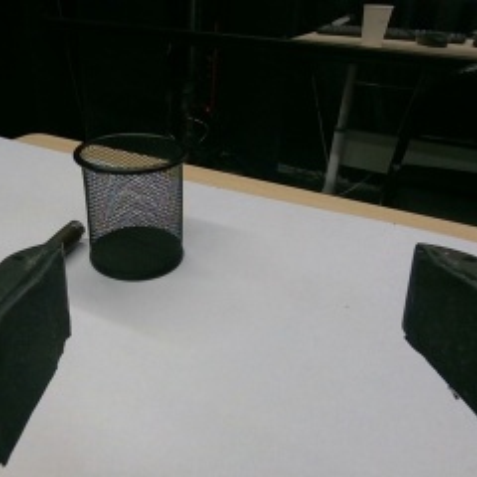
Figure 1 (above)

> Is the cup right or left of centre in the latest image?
Left.
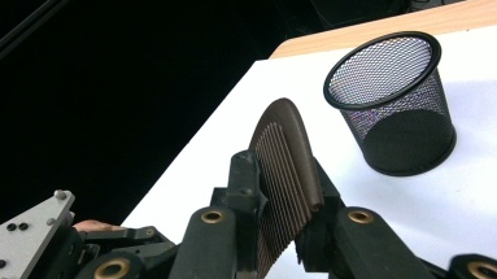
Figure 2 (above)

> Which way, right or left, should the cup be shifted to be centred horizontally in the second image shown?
Left.
